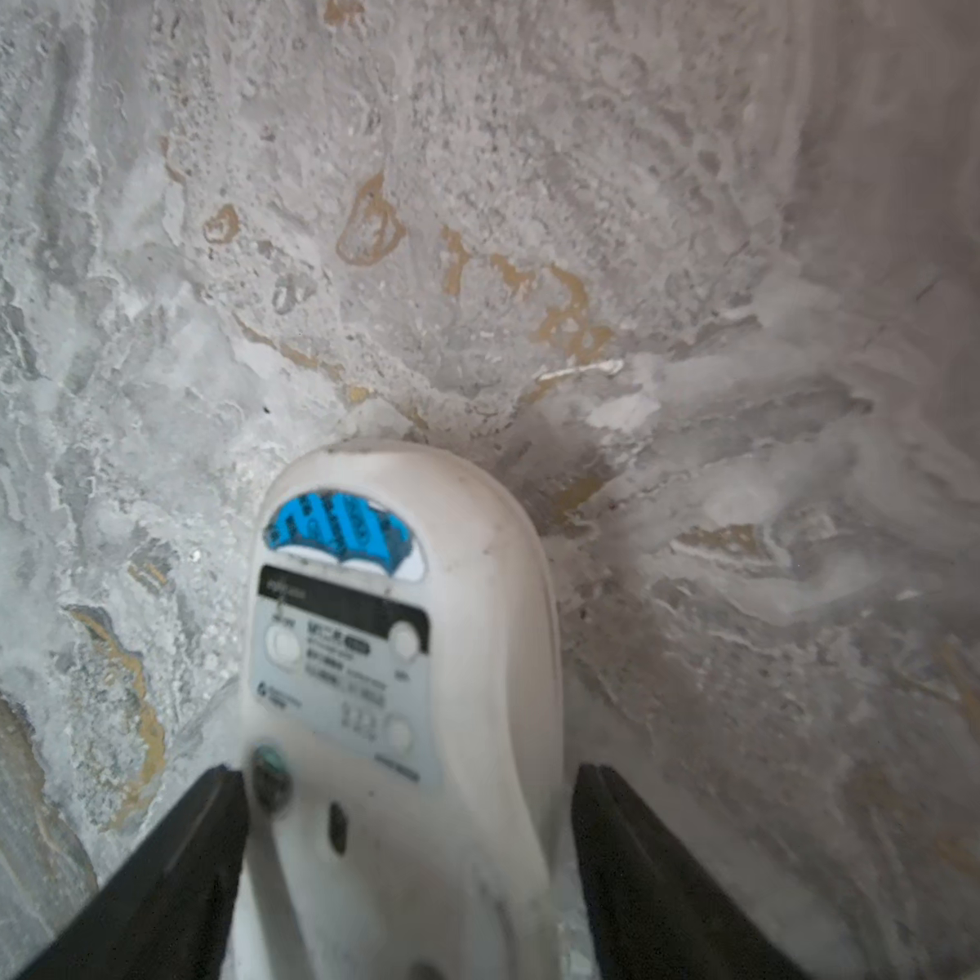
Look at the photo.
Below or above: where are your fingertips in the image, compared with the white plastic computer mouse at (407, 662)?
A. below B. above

A.

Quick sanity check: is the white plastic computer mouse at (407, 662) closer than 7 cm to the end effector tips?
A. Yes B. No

A.

